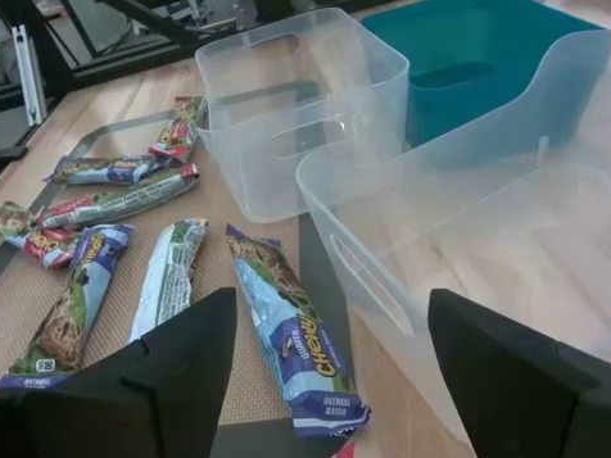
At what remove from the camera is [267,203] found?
294 millimetres

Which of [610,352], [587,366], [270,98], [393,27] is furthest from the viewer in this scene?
[270,98]

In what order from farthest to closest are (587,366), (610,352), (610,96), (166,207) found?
(166,207), (610,96), (610,352), (587,366)

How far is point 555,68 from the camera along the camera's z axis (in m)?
0.248

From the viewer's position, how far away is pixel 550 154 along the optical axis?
0.288 m

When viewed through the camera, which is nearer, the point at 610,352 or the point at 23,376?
the point at 610,352

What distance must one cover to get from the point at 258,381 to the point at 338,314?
5.5cm

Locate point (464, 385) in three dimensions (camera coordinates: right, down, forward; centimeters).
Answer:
(3.4, 3.3, 8.9)

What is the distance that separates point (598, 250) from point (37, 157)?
559 millimetres

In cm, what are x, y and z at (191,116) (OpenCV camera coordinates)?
(-11.9, -11.8, 43.6)

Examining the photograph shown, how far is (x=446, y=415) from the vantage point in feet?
0.577

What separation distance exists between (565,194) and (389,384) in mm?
169

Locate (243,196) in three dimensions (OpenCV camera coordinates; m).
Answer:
(-0.043, -0.022, 0.291)

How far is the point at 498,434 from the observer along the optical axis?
0.077m

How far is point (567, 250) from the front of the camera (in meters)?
0.229

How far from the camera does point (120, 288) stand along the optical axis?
282 millimetres

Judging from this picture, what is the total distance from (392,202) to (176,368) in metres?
0.218

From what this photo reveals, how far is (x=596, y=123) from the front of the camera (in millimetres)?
280

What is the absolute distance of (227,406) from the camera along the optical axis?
0.202m

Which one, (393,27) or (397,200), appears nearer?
(397,200)

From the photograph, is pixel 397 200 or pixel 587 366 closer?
pixel 587 366

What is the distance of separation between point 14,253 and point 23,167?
0.184 m

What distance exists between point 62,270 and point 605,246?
357 mm
